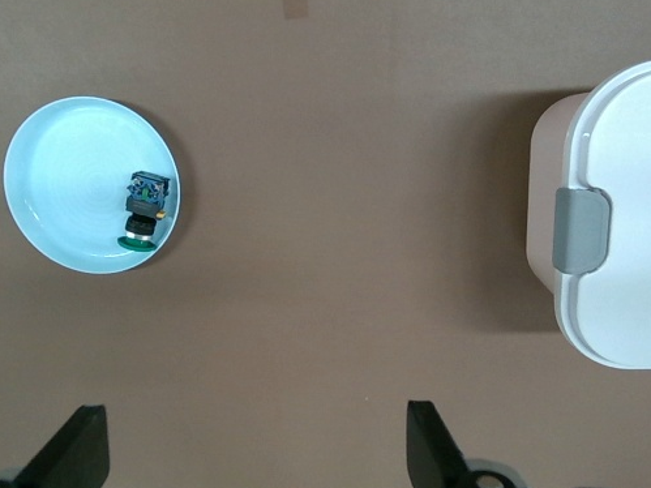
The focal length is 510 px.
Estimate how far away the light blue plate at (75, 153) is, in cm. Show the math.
Actual size ≈ 18.5 cm
Opposite edges: (91, 97), (91, 273)
Size in the image = 273 - 97 = 176 px
Distance from the camera = focal length · actual size / size in the image = 510 · 18.5 / 176 = 53.6 cm
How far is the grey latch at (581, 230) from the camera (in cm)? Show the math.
Actual size ≈ 6.2 cm
Opposite edges: (580, 272), (583, 189)
Size in the image = √((583 - 580)² + (272 - 189)²) = 83 px
Distance from the camera = focal length · actual size / size in the image = 510 · 6.2 / 83 = 38.1 cm
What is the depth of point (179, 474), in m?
0.614
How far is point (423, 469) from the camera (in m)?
0.129
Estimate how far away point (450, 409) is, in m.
0.576
